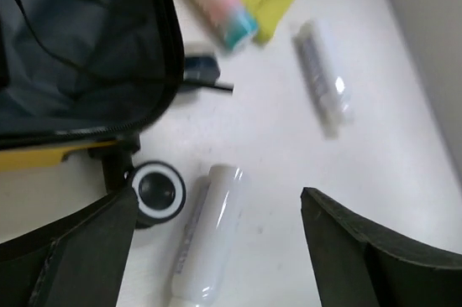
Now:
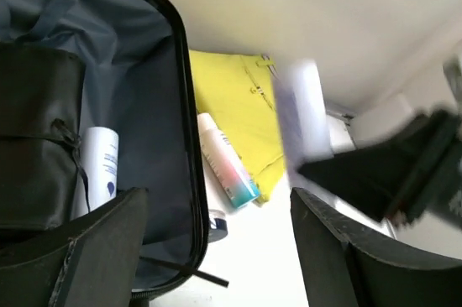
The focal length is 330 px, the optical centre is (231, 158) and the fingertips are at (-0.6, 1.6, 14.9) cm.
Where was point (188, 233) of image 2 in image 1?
[161, 68]
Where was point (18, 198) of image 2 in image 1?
out of view
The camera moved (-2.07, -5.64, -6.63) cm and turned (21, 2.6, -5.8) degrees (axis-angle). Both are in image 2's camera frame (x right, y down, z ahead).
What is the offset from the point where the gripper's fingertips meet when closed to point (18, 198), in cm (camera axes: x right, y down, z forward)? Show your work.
Match in image 1: out of view, so can't triangulate
Depth: about 29.6 cm
Right of the camera: about -19.4 cm
Down from the camera: about 3.7 cm
From the fingertips = (right, down, depth) - fingertips = (-19.4, 3.7, 29.6) - (-0.6, 1.6, 14.9) = (-18.8, 2.1, 14.7) cm
Between the fingers? no
